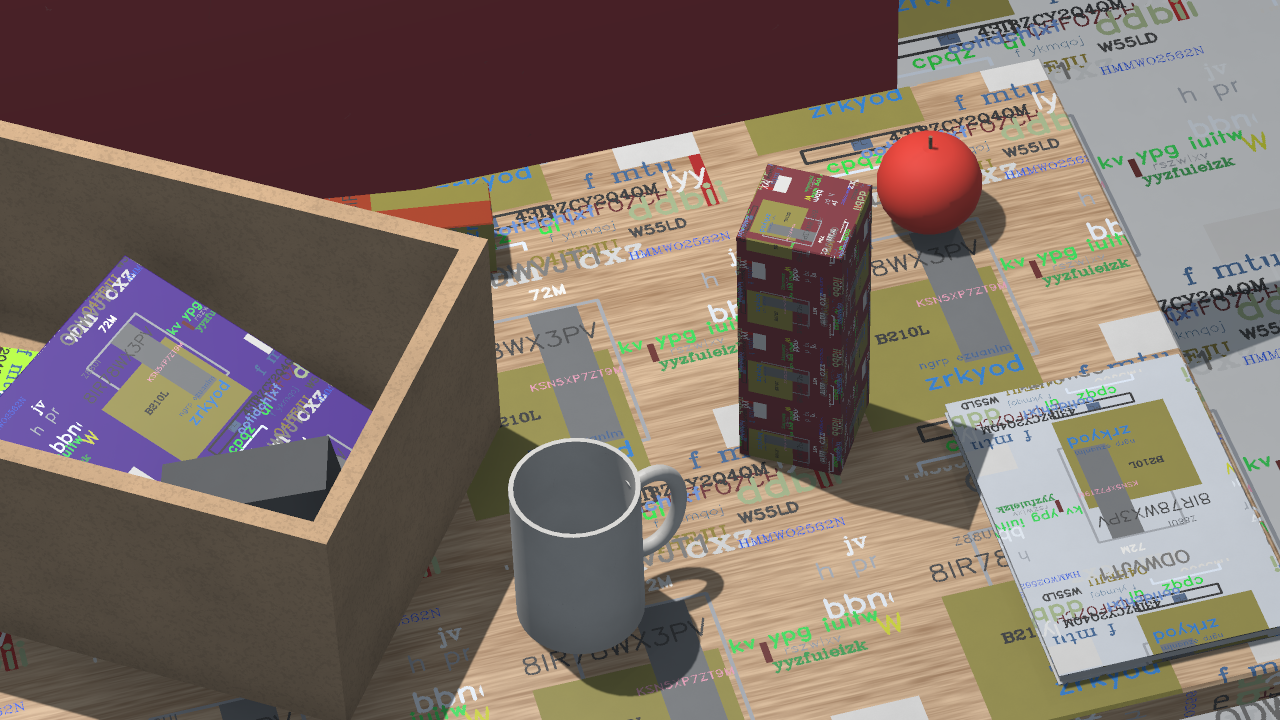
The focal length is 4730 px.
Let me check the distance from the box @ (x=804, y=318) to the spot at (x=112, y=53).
2.6 feet

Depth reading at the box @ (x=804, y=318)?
9.5 feet

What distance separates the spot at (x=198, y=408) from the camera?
9.6 feet

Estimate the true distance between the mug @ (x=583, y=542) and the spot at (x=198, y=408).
0.9 feet

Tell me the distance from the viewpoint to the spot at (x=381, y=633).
9.5 feet

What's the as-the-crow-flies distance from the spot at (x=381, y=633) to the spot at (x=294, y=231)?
0.9 feet

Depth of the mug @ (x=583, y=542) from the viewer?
9.3 feet

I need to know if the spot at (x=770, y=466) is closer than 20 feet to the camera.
yep

